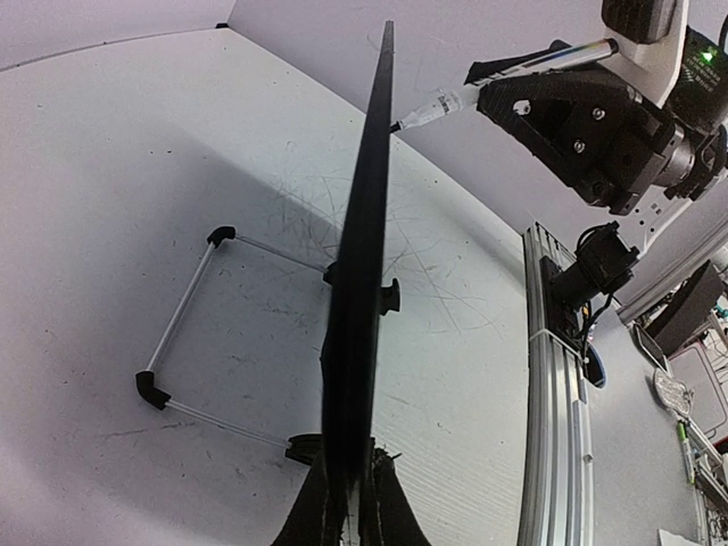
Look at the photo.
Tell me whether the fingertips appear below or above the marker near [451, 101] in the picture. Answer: below
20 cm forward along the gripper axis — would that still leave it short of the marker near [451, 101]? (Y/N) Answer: N
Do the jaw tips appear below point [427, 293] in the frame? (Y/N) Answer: Y
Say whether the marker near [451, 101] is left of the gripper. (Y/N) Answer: N
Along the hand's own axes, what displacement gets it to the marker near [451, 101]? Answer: right by 4.3 cm, up by 8.5 cm and forward by 11.7 cm
